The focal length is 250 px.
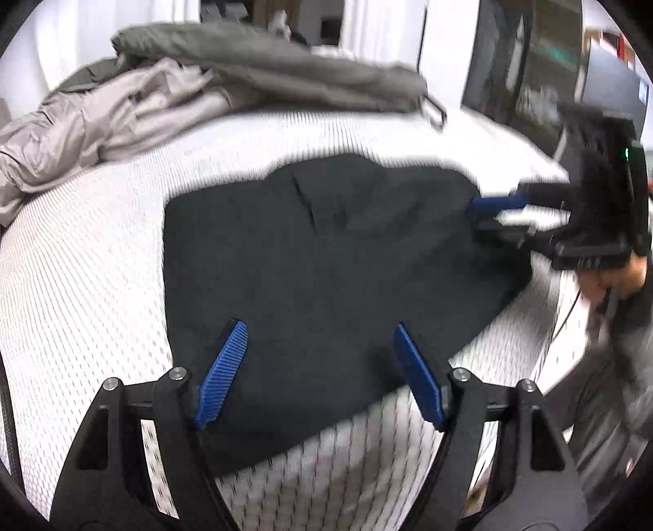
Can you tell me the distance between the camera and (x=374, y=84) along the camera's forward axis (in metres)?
0.519

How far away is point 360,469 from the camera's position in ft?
0.400

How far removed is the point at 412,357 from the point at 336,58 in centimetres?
66.9

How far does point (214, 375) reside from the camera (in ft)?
0.244

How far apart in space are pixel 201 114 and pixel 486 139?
79.7 centimetres

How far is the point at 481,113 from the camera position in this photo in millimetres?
1498

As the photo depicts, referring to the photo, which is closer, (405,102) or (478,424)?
(478,424)

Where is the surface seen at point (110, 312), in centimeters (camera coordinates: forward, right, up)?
(17.5, -20.2, -4.9)

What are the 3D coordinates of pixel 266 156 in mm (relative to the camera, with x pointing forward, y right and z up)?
(400, -94, 182)

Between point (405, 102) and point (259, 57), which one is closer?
point (259, 57)

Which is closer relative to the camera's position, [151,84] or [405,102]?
[151,84]

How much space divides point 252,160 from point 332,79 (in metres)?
0.325

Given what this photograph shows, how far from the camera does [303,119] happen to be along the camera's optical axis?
1.784ft

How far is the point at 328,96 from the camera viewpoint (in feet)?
1.739

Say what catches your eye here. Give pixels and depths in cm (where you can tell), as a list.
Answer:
- black pants [327, 261]
- white mattress [82, 286]
- grey blanket [135, 106]: 38.1 cm

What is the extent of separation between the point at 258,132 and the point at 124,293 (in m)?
0.428

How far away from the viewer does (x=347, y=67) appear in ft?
1.589

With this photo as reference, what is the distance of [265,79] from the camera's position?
473mm
